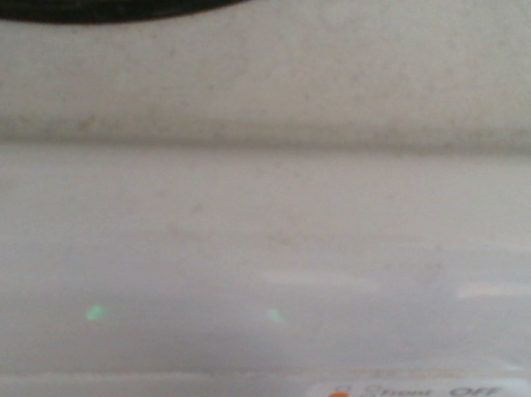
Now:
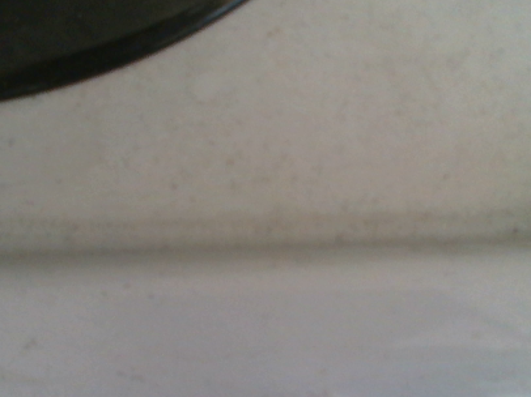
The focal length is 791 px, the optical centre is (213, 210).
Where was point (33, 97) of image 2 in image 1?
[192, 15]
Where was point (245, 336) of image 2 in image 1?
[375, 212]
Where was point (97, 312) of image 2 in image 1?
[253, 185]
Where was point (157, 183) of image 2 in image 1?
[293, 93]
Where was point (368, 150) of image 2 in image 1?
[473, 75]
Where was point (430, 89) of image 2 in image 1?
[527, 26]
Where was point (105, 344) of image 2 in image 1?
[259, 211]
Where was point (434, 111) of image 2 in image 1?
[530, 45]
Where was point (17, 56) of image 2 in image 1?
out of view
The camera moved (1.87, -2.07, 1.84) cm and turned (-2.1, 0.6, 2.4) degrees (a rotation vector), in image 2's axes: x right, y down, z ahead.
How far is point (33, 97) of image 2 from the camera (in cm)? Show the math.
In image 1: (192, 15)
Lens distortion: small
Corrected for the turn = (192, 15) rotated by (2.1, -0.6, -2.4) degrees = (175, -15)
Shift in x = 175 − 33 = 142 px
Pixels from centre = 175 − 213 = -38 px
Depth = (focal length × move right − pixels from centre × move ahead) / shift = (791 × 1.87 − (-38) × 1.84) / 142 = (1479.17 − (-69.92)) / 142 = 1549.09 / 142 = 10.9 cm
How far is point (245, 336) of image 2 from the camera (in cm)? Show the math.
In image 1: (375, 212)
Lens distortion: small
Corrected for the turn = (375, 212) rotated by (2.1, -0.6, -2.4) degrees = (366, 176)
Shift in y = 176 − 336 = -160 px
Pixels from centre = 176 − 210 = -34 px
Depth = (focal length × move down − pixels from centre × move ahead) / shift = (791 × (-2.07) − (-34) × 1.84) / (-160) = (-1637.37 − (-62.56)) / (-160) = -1574.81 / (-160) = 9.8 cm
